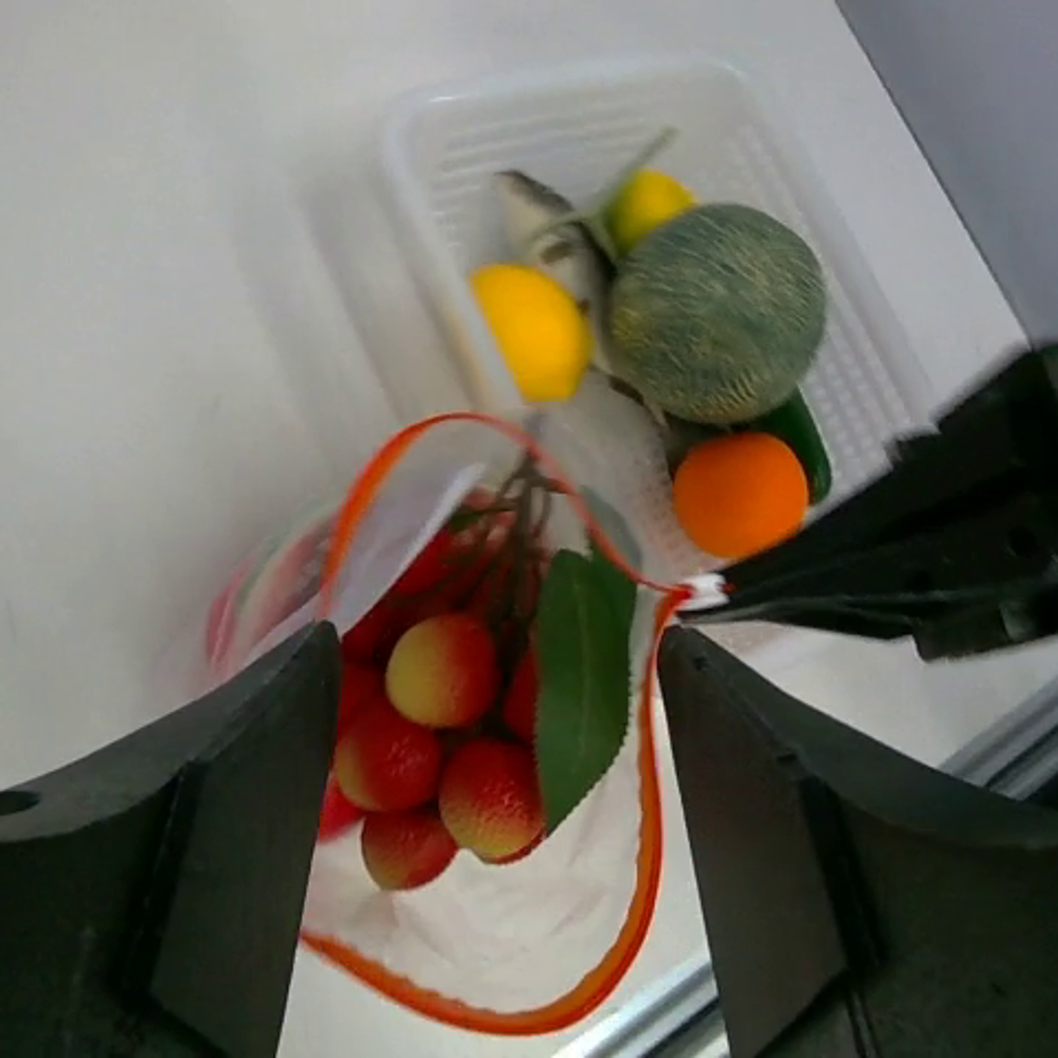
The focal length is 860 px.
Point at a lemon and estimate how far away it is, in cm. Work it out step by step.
Pixel: (536, 320)
Endpoints: (507, 264), (572, 395)
Apparent size = √((572 − 507)² + (395 − 264)²) = 146 px
Actual size ≈ 8.2 cm
Distance = focal length × actual size / apparent size = 860 × 8.2 / 146 = 48.3 cm
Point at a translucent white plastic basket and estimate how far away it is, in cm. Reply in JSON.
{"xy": [569, 122], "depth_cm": 51.4}
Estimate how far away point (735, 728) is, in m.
0.106
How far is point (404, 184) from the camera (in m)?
0.430
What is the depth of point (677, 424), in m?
0.549
